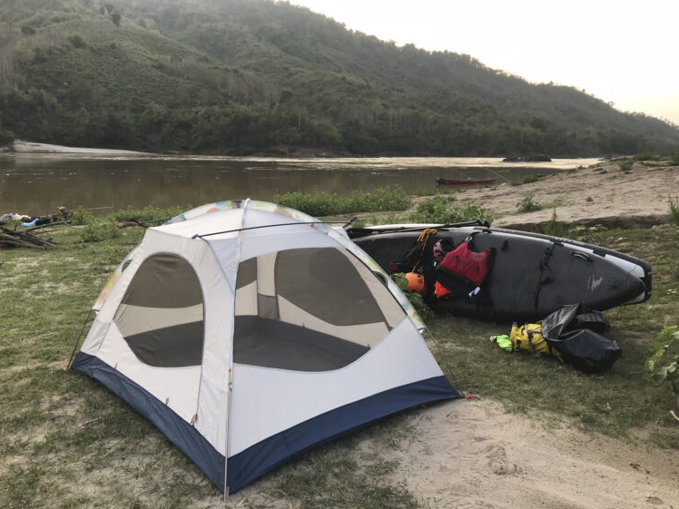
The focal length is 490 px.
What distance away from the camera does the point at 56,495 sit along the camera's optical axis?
2.87 meters

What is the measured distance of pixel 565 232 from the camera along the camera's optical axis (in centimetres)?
852

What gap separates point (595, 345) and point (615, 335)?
1.00 m

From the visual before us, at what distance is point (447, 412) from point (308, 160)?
6691 centimetres

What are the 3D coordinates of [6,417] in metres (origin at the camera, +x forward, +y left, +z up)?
(3.72, 2.55, -1.25)

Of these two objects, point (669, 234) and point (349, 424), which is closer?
point (349, 424)

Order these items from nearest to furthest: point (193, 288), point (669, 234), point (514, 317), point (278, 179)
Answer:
point (193, 288), point (514, 317), point (669, 234), point (278, 179)

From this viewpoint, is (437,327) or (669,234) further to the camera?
(669,234)

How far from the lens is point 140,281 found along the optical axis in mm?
4289

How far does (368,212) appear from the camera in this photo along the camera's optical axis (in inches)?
585

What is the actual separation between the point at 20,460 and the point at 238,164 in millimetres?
50697

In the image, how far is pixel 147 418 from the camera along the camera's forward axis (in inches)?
144

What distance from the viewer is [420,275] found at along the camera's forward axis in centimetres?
610

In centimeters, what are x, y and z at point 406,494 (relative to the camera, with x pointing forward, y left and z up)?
(286, -39, -142)

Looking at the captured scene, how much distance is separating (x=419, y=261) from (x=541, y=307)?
1.58m

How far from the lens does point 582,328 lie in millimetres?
4576

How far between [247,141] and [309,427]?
79354mm

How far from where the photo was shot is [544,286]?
5.30 metres

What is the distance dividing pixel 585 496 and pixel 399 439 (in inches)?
46.3

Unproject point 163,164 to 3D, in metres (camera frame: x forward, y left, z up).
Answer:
(48.48, 17.49, 8.95)

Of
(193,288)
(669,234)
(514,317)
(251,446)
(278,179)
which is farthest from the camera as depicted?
(278,179)

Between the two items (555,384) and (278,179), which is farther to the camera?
(278,179)

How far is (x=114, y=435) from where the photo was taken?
11.5 ft
